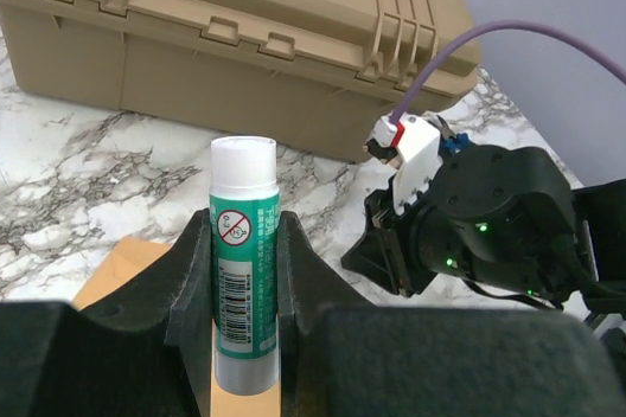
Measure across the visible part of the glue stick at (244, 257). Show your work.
Real span ~ 7.3 cm
Edge pixels: (244, 136), (244, 395)
Span in the image = 395 - 136 = 259 px
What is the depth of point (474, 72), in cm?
44.0
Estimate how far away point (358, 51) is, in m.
0.400
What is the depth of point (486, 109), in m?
0.741
